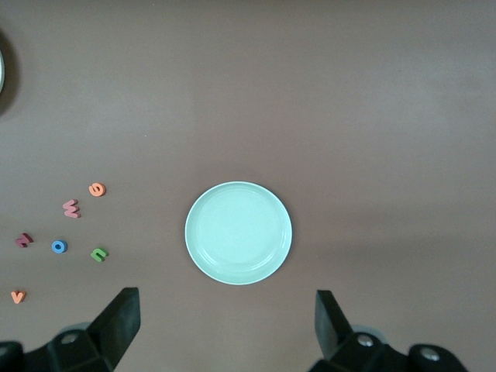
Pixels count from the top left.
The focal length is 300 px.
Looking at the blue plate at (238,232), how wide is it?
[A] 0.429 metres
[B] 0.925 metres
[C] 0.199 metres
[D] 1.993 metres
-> C
